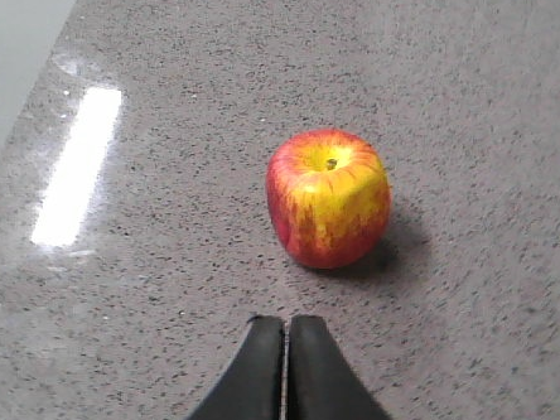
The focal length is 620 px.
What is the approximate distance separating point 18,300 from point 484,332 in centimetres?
26.0

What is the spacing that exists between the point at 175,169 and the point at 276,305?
0.134 m

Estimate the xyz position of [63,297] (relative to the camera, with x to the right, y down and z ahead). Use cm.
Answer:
(-12.3, 4.9, 35.6)

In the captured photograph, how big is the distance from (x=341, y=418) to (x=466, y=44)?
520 millimetres

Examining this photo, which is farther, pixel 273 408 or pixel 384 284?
pixel 384 284

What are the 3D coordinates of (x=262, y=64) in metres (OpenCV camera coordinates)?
(-0.014, -0.123, 0.524)

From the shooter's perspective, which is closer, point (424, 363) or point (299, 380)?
point (299, 380)

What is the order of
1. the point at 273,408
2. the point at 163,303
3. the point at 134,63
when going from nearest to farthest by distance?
the point at 273,408
the point at 163,303
the point at 134,63

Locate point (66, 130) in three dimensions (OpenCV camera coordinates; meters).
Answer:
(-0.157, -0.058, 0.460)

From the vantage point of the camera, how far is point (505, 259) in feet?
1.236

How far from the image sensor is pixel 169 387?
0.318m

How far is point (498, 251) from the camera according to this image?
0.381 meters

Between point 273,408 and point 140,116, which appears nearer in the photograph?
point 273,408

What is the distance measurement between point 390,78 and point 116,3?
0.275 m

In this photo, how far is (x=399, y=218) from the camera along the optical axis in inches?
15.75

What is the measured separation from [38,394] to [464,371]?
21.7cm

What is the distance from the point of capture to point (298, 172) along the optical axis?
1.100 ft

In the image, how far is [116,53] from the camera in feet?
1.748

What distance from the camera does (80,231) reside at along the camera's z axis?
39.1 cm

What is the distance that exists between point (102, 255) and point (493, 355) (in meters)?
0.231

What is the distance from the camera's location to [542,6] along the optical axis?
0.591m

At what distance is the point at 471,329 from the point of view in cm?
34.2

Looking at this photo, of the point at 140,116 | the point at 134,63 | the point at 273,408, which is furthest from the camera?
the point at 134,63
